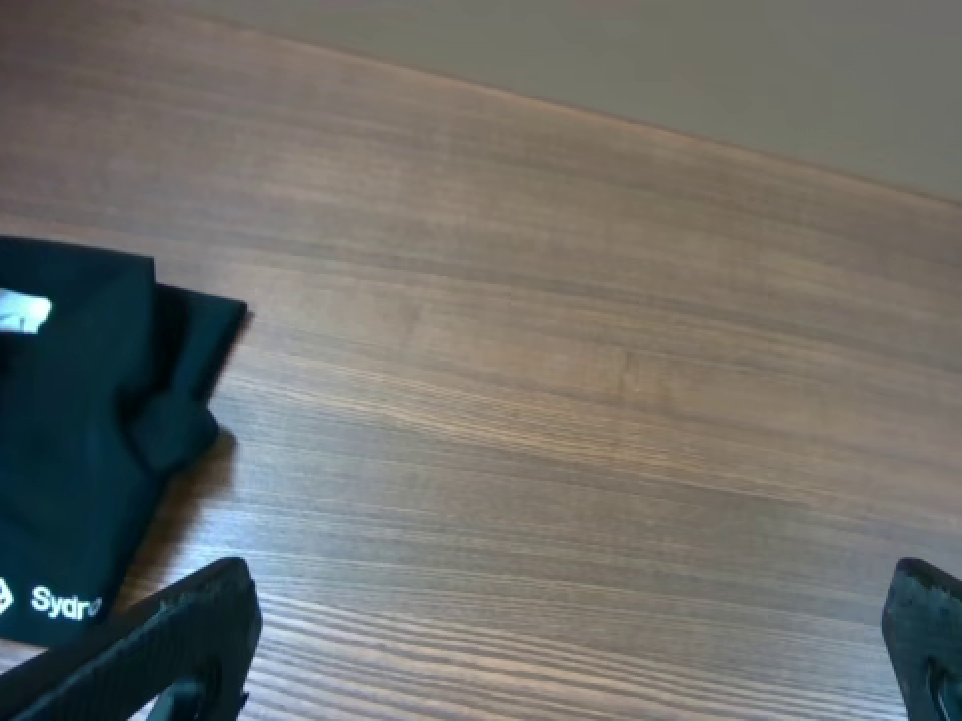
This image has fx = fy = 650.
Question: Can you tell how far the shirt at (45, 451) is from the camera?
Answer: The shirt at (45, 451) appears at a camera distance of 13.6 in.

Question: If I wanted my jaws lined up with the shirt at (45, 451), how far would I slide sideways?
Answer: The left/right displacement of the shirt at (45, 451) relative to the tool tip is 11.3 in to the left.

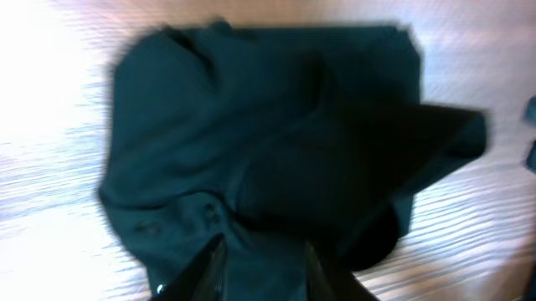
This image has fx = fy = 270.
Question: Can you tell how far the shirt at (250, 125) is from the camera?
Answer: The shirt at (250, 125) appears at a camera distance of 8.2 in.

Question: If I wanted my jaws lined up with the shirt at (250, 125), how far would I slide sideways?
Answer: The left/right displacement of the shirt at (250, 125) relative to the tool tip is 0.5 in to the left.

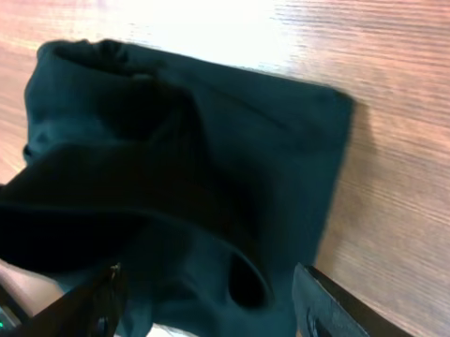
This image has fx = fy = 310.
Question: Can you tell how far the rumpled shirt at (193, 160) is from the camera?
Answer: The rumpled shirt at (193, 160) appears at a camera distance of 7.7 in.

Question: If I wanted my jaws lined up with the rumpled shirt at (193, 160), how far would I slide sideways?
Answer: The left/right displacement of the rumpled shirt at (193, 160) relative to the tool tip is 0.4 in to the left.

